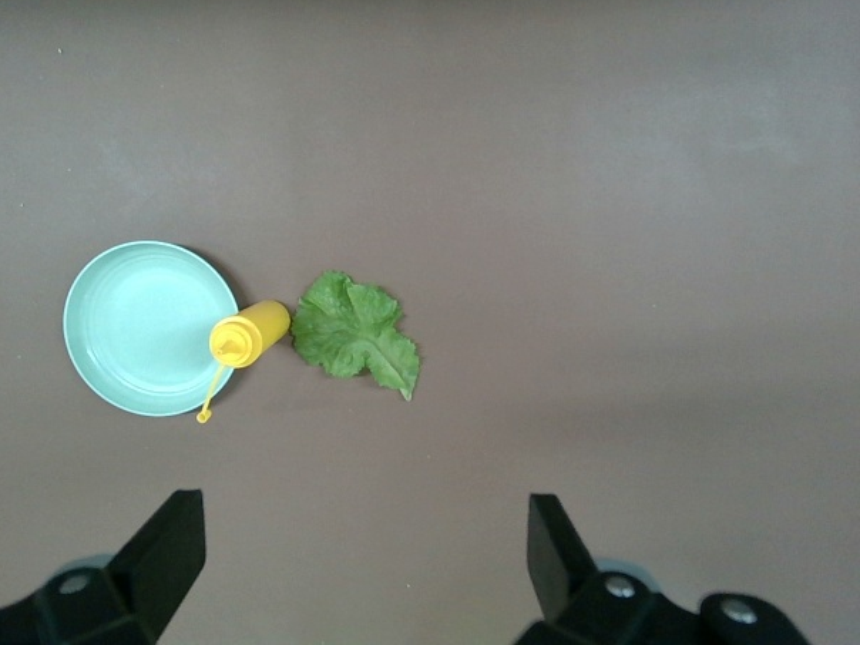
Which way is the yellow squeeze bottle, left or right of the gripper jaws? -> Left.
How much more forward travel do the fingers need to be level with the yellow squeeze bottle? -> 0.32m.
